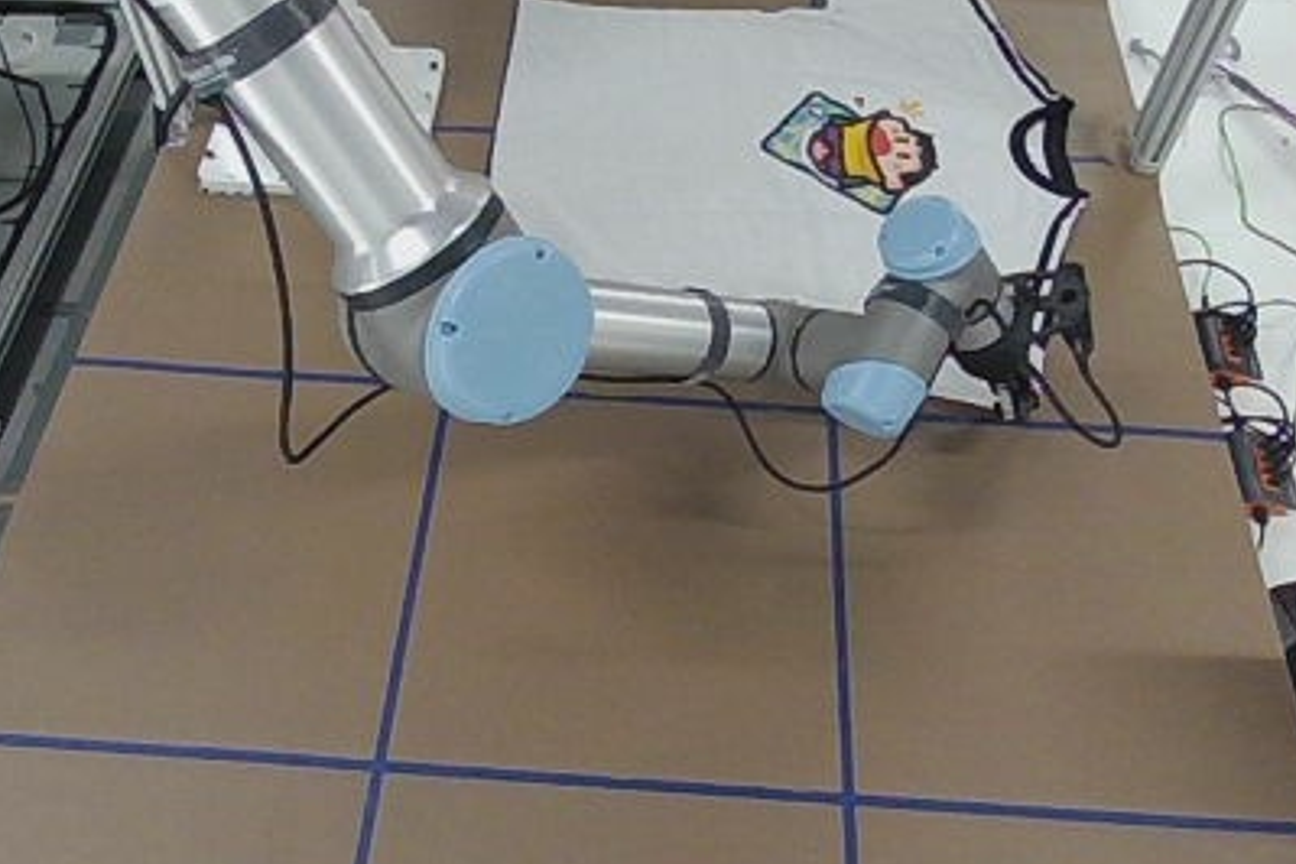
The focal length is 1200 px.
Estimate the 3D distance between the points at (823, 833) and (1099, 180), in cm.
87.2
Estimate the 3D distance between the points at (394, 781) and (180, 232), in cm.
71.4
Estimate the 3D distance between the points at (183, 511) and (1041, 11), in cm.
127.7
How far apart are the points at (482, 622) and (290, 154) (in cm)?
54.1
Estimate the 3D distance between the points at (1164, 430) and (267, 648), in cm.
90.9
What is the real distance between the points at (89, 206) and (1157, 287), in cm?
214.0
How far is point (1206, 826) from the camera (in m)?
0.992
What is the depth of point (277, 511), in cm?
116.6
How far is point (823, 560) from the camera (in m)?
1.138
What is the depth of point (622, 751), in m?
1.029
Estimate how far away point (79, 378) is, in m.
1.254
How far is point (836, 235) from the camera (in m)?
1.374
